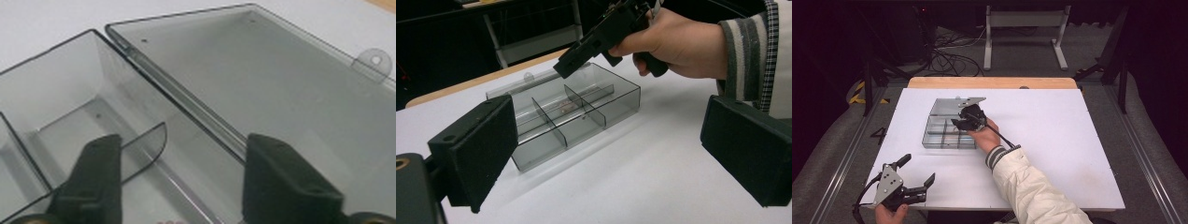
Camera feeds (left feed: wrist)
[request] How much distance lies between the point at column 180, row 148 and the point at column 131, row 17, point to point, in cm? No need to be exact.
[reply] around 14 cm
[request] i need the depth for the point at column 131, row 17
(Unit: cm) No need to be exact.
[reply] around 28 cm
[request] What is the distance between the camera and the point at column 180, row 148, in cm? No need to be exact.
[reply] around 18 cm
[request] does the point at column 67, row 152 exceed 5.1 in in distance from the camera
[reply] yes
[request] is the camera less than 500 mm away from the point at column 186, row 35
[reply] yes
